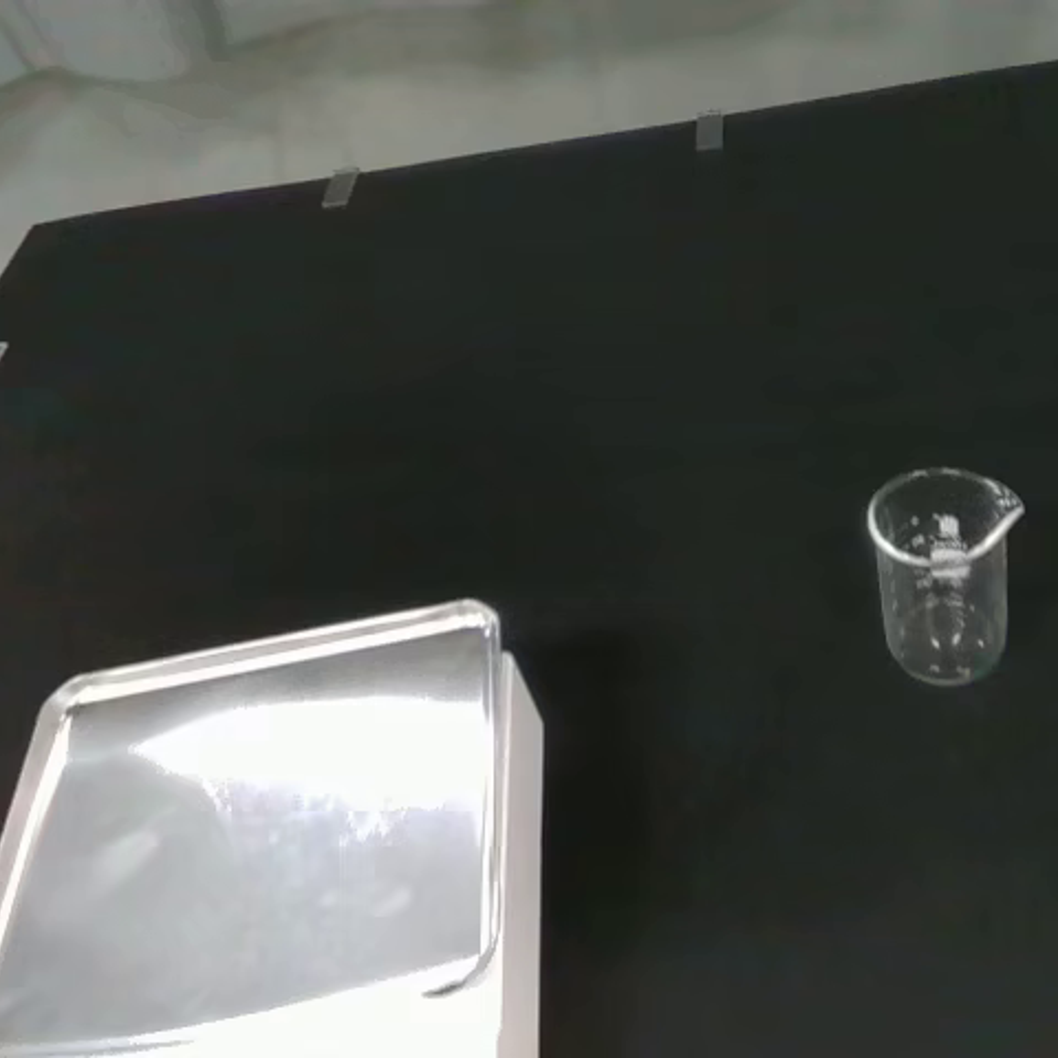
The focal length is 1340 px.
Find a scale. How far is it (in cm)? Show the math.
Location: (261, 851)
Edge pixels: (3, 829), (508, 829)
Apparent size = 508 - 3 = 505 px
Physical size ~ 19.1 cm
Distance = focal length * physical size / apparent size = 1340 * 19.1 / 505 = 50.7 cm
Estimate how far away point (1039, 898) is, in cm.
48.7
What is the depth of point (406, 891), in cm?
45.0
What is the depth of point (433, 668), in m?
0.51
